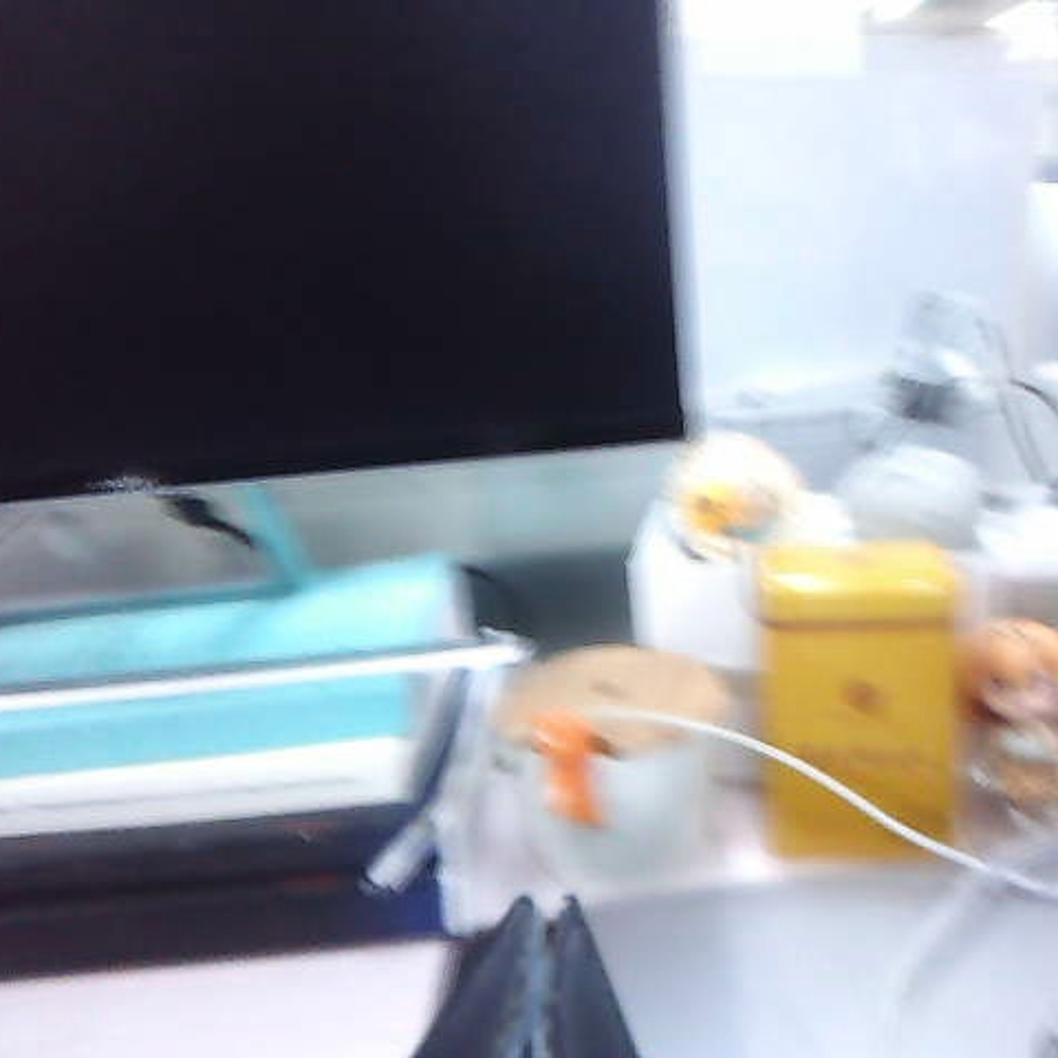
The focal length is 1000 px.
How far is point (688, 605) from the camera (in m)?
0.496
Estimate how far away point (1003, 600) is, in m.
0.479
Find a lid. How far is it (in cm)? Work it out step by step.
Location: (884, 578)
Endpoints: (761, 586), (955, 579)
Span in the image = sqrt((955 - 761)^2 + (586 - 579)^2) = 194 px
Physical span ≈ 8.2 cm
Distance = focal length * physical span / span in the image = 1000 * 8.2 / 194 = 42.3 cm
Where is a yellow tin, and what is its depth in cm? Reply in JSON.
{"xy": [860, 616], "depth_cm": 42.2}
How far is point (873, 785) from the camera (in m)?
0.440
